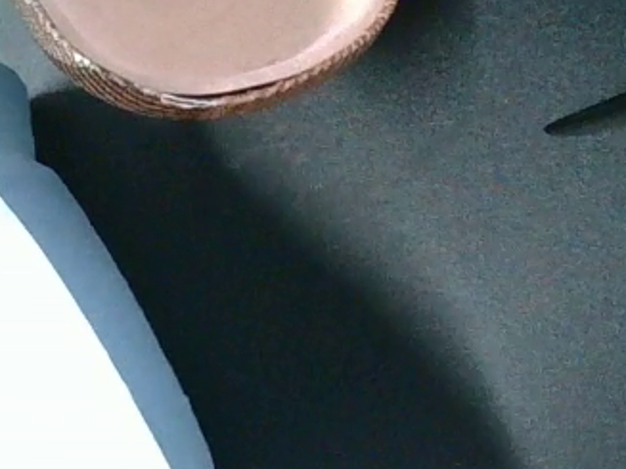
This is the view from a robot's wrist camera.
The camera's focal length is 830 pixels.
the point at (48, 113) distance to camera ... 6.9 inches.
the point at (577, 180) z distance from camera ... 5.2 inches.
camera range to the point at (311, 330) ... 5.9 inches.
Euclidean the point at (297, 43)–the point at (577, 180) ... 1.9 inches.
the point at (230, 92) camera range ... 4.5 inches.
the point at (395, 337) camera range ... 5.7 inches.
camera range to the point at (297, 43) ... 5.0 inches.
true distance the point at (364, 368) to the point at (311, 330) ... 0.5 inches.
